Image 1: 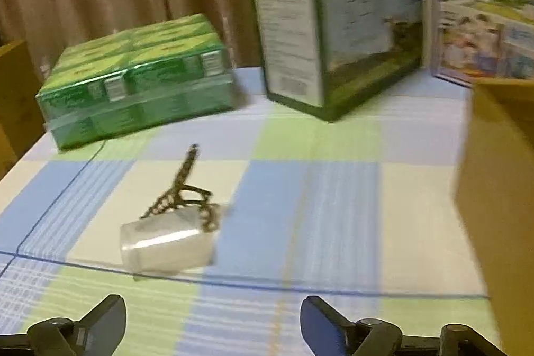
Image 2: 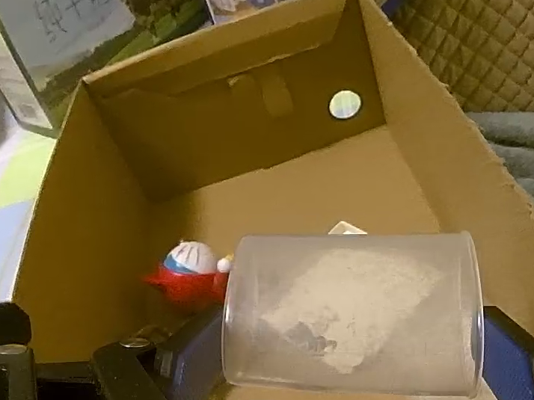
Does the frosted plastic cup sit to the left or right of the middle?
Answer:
right
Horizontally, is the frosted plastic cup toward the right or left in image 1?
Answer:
left
